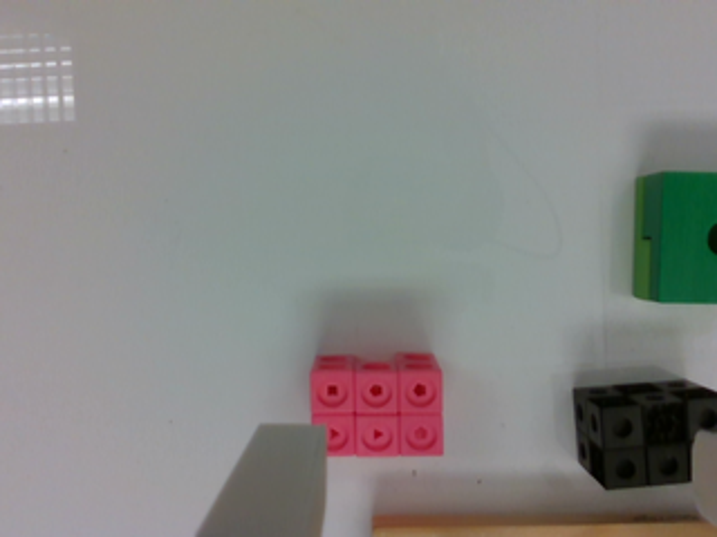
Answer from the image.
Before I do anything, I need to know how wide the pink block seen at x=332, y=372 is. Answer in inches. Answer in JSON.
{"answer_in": 0.7}

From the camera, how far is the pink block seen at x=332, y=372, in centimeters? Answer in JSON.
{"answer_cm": 30.8}

